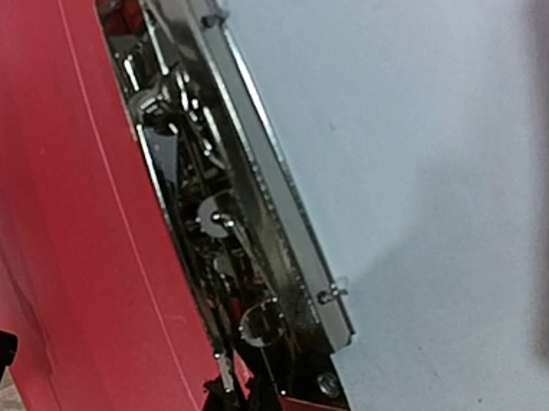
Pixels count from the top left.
Quick check: how far is the surface at column 358, row 372 from the surface at column 71, row 312? Use millimeters. A rough figure will do. 118 millimetres
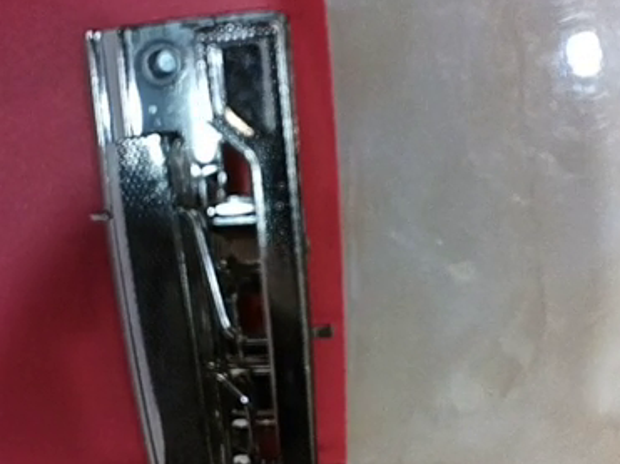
Quick check: how far is the surface at column 55, row 119 from the surface at column 356, row 40? Use millimeters. A rough figure will do. 44 millimetres
